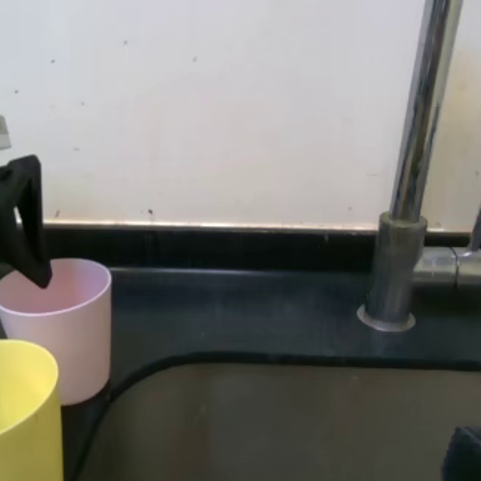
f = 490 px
<question>To guard the pink cup against a sideways collision with the faucet, on which side of the pink cup should a bumper go, right or left?</question>
<answer>right</answer>
<question>If the faucet got shoved toward the pink cup, would it move to the right from the camera's view?</question>
<answer>no</answer>
